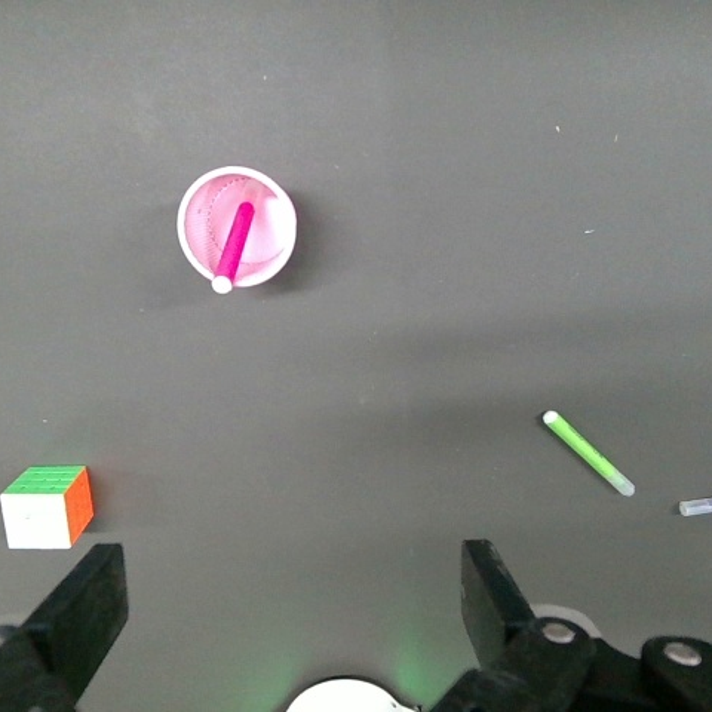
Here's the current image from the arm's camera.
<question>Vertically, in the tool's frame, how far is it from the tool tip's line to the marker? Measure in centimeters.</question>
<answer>Up 12.8 cm.</answer>
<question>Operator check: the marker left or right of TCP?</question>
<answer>Left.</answer>
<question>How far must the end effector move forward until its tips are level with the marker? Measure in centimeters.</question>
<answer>~29.9 cm.</answer>
